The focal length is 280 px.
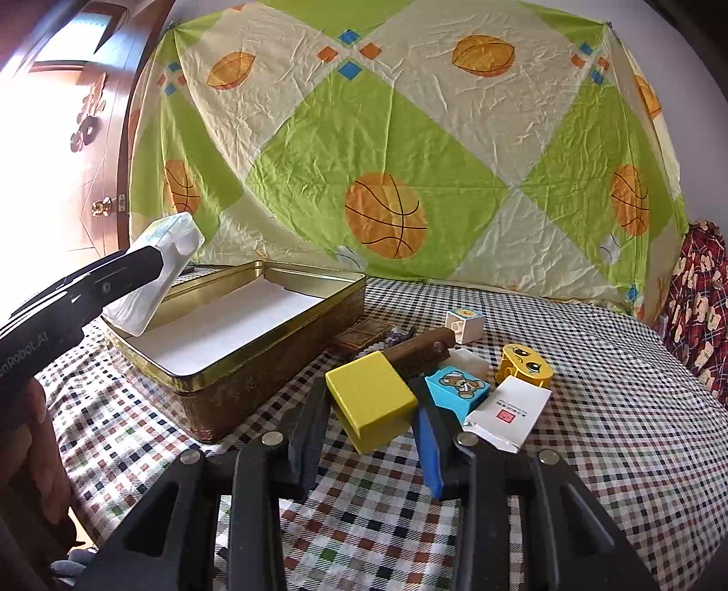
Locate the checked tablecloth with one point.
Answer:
(614, 409)

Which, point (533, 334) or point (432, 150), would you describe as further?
point (432, 150)

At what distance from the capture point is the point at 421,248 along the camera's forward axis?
0.50 metres

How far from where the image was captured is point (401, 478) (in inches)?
5.52

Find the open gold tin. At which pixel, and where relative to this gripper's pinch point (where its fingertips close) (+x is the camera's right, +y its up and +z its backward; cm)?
(237, 337), offset (-14.2, 1.0, -15.1)

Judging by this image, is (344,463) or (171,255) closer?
(171,255)

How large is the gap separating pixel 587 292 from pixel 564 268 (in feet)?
0.26

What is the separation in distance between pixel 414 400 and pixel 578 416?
196 mm

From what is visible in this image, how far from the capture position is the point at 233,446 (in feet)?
0.48

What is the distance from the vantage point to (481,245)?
477mm

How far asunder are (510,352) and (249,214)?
0.57 m

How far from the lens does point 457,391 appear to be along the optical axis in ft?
0.57

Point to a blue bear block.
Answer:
(457, 389)

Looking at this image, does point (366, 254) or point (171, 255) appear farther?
point (366, 254)

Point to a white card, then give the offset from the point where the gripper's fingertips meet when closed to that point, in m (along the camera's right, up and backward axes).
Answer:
(510,412), offset (0.093, -0.029, -0.030)

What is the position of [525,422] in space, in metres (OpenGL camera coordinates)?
(0.101, -0.070, -0.148)

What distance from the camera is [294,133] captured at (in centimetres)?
45.7

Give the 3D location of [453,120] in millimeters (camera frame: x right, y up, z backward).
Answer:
(158, 352, -406)

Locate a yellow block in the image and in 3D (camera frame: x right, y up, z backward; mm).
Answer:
(371, 400), at (1, -31, -96)

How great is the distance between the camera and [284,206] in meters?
0.53

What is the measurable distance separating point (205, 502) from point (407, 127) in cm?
55.2

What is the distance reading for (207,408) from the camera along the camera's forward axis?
143mm
